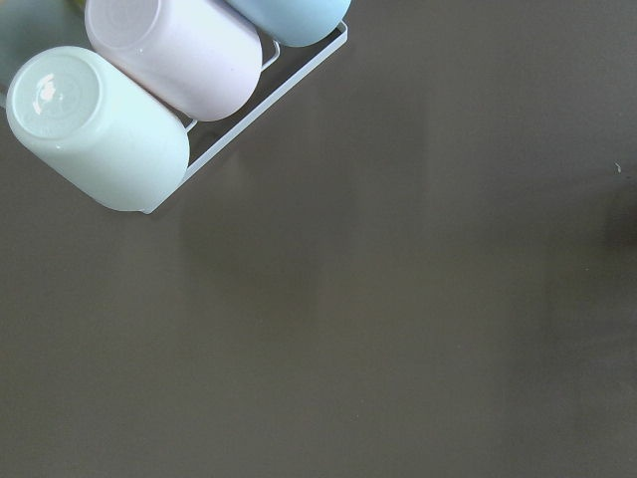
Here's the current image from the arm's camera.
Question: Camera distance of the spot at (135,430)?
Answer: That's 36.5 centimeters.

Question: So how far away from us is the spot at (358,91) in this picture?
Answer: Around 39.4 centimeters.

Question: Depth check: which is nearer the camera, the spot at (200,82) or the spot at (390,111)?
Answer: The nearer one is the spot at (200,82).

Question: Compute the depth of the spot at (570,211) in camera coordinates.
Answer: 37.3 centimeters or so.

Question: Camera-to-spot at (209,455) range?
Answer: Around 36.0 centimeters.

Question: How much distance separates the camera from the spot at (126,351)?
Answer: The depth is 37.4 centimeters.

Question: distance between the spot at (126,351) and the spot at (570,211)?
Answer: 37.5 centimeters

